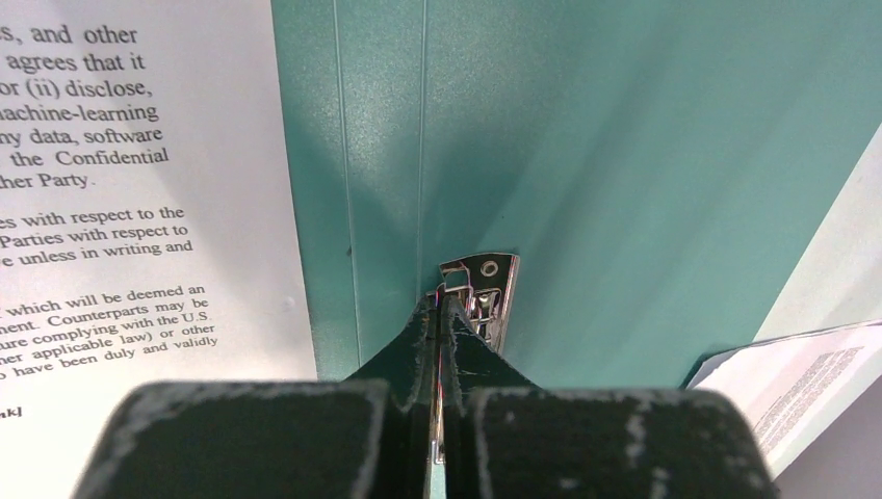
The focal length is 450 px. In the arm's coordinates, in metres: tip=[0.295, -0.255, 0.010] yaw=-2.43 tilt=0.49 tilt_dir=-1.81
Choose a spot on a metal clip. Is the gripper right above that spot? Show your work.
Metal clip: at (484, 296)
Going straight down, the gripper lands at: (439, 306)
Gap right in the image ≈ 0.015 m
Gap up in the image ≈ 0.000 m
Image right, in the arm's axes = (cos(yaw), sin(yaw)) = (cos(-2.43), sin(-2.43)) = (-0.757, -0.653)
Image up, in the arm's axes = (-sin(yaw), cos(yaw)) = (0.653, -0.757)
Move = gap right × image right + gap up × image up = 0.015 × (-0.757, -0.653) + 0.000 × (0.653, -0.757) = (-0.011, -0.010) m
New position = tip + move = (0.295, -0.255) + (-0.011, -0.010) = (0.284, -0.265) m
Length of the move = √((-0.011)² + (-0.010)²) = 0.015 m
Lined up (within 0.02 m)? 0.015 < 0.02, so yes
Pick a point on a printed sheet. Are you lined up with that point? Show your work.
Printed sheet: at (135, 208)
Going straight down, the gripper lands at: (439, 306)
Gap right in the image ≈ -0.071 m
Gap up in the image ≈ 0.054 m
Image right, in the arm's axes = (cos(yaw), sin(yaw)) = (cos(-2.43), sin(-2.43)) = (-0.757, -0.653)
Image up, in the arm's axes = (-sin(yaw), cos(yaw)) = (0.653, -0.757)
Move = gap right × image right + gap up × image up = -0.071 × (-0.757, -0.653) + 0.054 × (0.653, -0.757) = (0.089, 0.005) m
New position = tip + move = (0.295, -0.255) + (0.089, 0.005) = (0.384, -0.250) m
Length of the move = √(0.089² + 0.005²) = 0.089 m
Lined up (within 0.02 m)? 0.089 ≥ 0.02, so no
